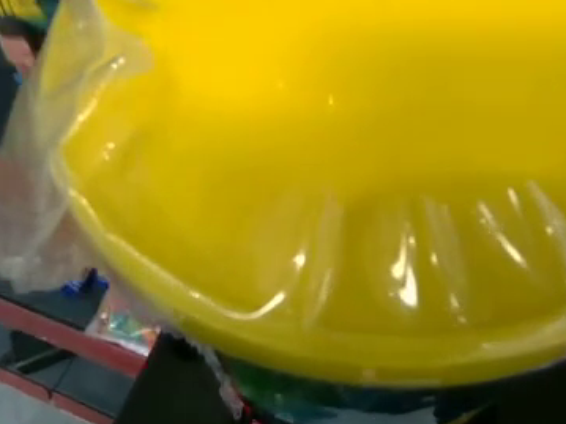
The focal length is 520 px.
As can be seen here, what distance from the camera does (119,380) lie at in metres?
1.089

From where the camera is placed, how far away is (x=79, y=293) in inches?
30.15

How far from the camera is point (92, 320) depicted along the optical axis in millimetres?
734

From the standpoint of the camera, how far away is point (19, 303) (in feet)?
2.522

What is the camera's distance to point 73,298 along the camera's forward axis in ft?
2.487

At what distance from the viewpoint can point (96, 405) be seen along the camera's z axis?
1.072 meters
